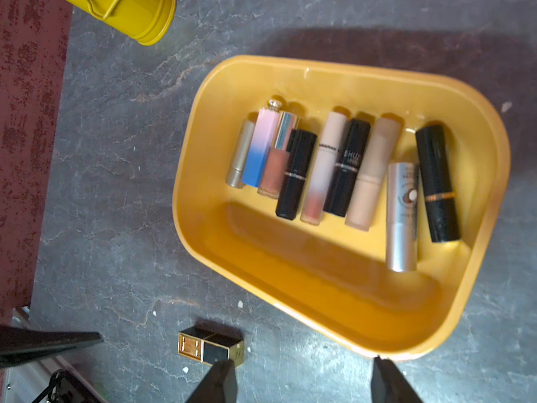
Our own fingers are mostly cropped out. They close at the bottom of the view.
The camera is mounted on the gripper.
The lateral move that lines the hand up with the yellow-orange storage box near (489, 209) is ten centimetres to the right.
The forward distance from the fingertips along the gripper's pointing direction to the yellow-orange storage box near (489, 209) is eight centimetres.
